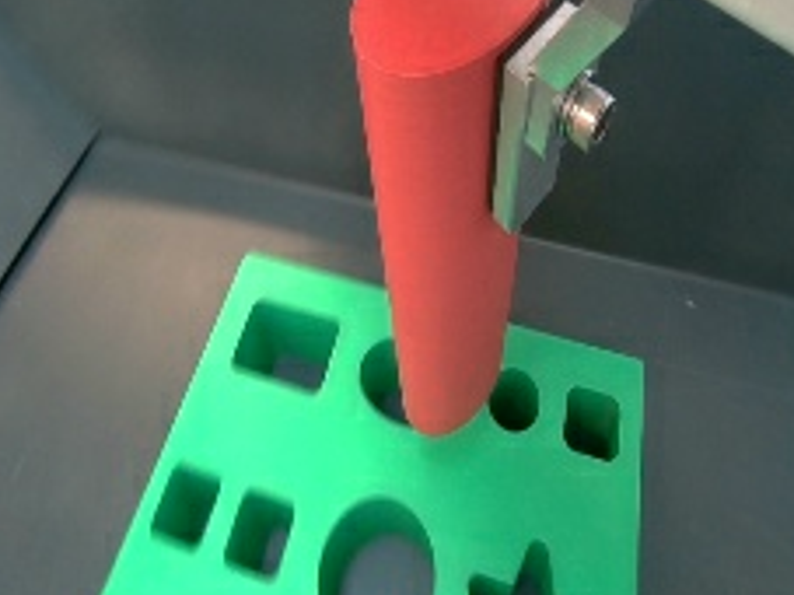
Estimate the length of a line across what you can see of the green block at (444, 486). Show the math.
Actual size ~ 23.6 cm
Endpoints: (151, 477), (637, 492)
Size in the image = sqrt((637 - 151)**2 + (492 - 477)**2) = 486 px
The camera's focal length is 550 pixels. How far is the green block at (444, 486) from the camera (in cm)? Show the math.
Depth = focal length * actual size / size in the image = 550 * 23.6 / 486 = 26.7 cm
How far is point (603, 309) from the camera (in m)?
0.361
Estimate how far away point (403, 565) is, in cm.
29.0
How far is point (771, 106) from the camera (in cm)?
30.3
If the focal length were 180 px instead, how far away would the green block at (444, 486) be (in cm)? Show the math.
Depth = focal length * actual size / size in the image = 180 * 23.6 / 486 = 8.7 cm
